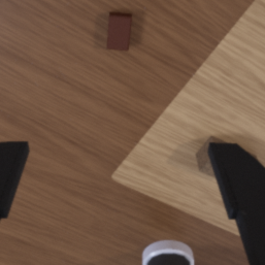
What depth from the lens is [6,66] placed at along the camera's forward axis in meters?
0.415

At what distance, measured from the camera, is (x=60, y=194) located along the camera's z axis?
1.817 ft

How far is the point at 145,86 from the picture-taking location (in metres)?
0.432

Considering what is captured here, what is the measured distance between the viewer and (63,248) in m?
0.642

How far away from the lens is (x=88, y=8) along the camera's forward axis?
37.1cm

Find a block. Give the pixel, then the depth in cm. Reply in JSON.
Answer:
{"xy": [119, 31], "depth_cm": 37.3}

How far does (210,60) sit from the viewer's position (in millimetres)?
410

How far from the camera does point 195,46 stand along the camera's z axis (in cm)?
39.9

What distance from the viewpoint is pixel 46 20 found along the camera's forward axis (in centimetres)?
38.0
